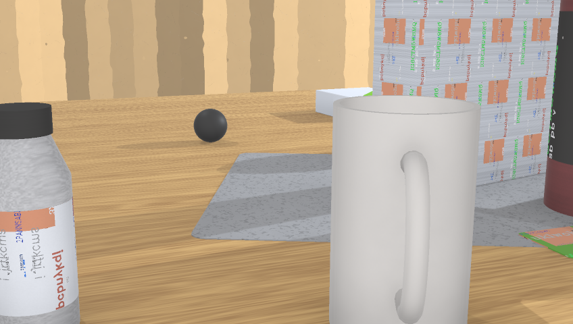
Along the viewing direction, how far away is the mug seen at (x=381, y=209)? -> 12.6 inches
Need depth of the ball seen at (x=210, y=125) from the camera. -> 32.4 inches
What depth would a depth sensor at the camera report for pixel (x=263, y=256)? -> 18.1 inches
